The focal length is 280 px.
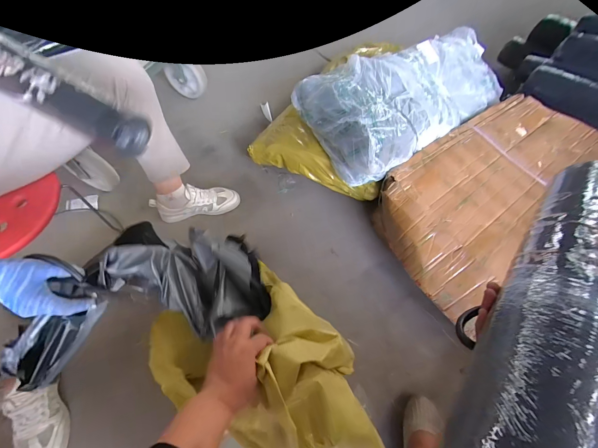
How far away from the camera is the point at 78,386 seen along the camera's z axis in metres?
0.736

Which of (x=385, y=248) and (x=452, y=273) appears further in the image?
(x=385, y=248)

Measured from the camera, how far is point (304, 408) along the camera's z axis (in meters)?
0.450

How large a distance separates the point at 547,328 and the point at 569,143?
3.400 ft

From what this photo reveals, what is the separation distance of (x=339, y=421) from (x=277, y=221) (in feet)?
2.152

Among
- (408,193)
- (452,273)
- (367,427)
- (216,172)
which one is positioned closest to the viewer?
(367,427)

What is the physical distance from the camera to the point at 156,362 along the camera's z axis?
657 mm

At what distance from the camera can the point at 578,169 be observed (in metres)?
0.459

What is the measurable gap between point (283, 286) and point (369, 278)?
0.275 metres

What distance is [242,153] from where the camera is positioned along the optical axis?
1136 millimetres

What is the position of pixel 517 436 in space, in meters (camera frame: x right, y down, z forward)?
(0.150, 0.146, 0.195)

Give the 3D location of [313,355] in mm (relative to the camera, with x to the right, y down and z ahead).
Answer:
(22, 204, 437)

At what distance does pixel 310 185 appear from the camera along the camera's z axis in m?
1.014

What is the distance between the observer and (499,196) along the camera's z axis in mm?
783

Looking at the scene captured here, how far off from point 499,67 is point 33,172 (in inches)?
77.65

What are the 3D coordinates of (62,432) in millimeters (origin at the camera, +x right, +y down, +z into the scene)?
(-538, 473, 642)

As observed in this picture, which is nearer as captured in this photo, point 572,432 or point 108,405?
point 572,432

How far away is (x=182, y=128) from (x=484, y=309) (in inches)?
46.71

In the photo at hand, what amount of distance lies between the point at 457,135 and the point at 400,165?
253mm

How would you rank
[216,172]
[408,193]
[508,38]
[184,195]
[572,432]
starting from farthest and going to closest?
[508,38] → [216,172] → [184,195] → [408,193] → [572,432]

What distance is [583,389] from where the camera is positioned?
20.9 cm

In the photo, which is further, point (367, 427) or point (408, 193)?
point (408, 193)

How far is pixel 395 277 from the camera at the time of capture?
2.680ft
